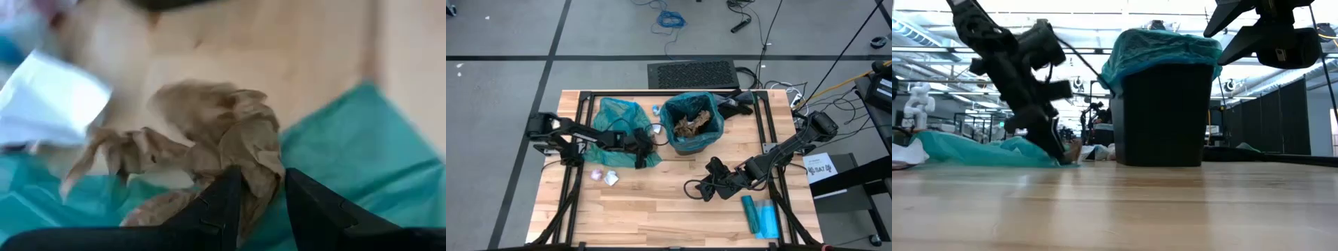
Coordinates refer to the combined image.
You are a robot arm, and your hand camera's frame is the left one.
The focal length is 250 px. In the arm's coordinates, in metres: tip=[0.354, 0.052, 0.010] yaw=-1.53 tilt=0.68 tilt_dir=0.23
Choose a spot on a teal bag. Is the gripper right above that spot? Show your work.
Teal bag: at (362, 158)
Going straight down, the gripper lands at: (265, 180)
Gap right in the picture ≈ 0.046 m
Gap up in the picture ≈ 0.011 m
Picture right, in the arm's axes = (cos(yaw), sin(yaw)) = (cos(-1.53), sin(-1.53)) = (0.041, -0.999)
Picture up, in the arm's axes = (-sin(yaw), cos(yaw)) = (0.999, 0.041)
Move = gap right · picture right + gap up · picture up = 0.046 · (0.041, -0.999) + 0.011 · (0.999, 0.041) = (0.013, -0.046) m
Goal = tip + move = (0.354, 0.052) + (0.013, -0.046) = (0.367, 0.006) m
Distance to move = √(0.013² + (-0.046)²) = 0.048 m
Lined up (within 0.02 m)? 0.048 ≥ 0.02, so no
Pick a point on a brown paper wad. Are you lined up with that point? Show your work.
Brown paper wad: at (218, 132)
Going straight down, the gripper lands at: (265, 180)
Gap right in the picture ≈ -0.023 m
Gap up in the picture ≈ 0.025 m
Picture right, in the arm's axes = (cos(yaw), sin(yaw)) = (cos(-1.53), sin(-1.53)) = (0.041, -0.999)
Picture up, in the arm's axes = (-sin(yaw), cos(yaw)) = (0.999, 0.041)
Move = gap right · picture right + gap up · picture up = -0.023 · (0.041, -0.999) + 0.025 · (0.999, 0.041) = (0.024, 0.024) m
Goal = tip + move = (0.354, 0.052) + (0.024, 0.024) = (0.378, 0.076) m
Distance to move = √(0.024² + 0.024²) = 0.034 m
Lined up (within 0.02 m)? 0.034 ≥ 0.02, so no
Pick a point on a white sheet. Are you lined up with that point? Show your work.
White sheet: at (49, 102)
Going straight down, the gripper lands at: (265, 180)
Gap right in the picture ≈ -0.117 m
Gap up in the picture ≈ 0.045 m
Picture right, in the arm's axes = (cos(yaw), sin(yaw)) = (cos(-1.53), sin(-1.53)) = (0.041, -0.999)
Picture up, in the arm's axes = (-sin(yaw), cos(yaw)) = (0.999, 0.041)
Move = gap right · picture right + gap up · picture up = -0.117 · (0.041, -0.999) + 0.045 · (0.999, 0.041) = (0.040, 0.119) m
Goal = tip + move = (0.354, 0.052) + (0.040, 0.119) = (0.394, 0.171) m
Distance to move = √(0.040² + 0.119²) = 0.126 m
Lined up (within 0.02 m)? 0.126 ≥ 0.02, so no
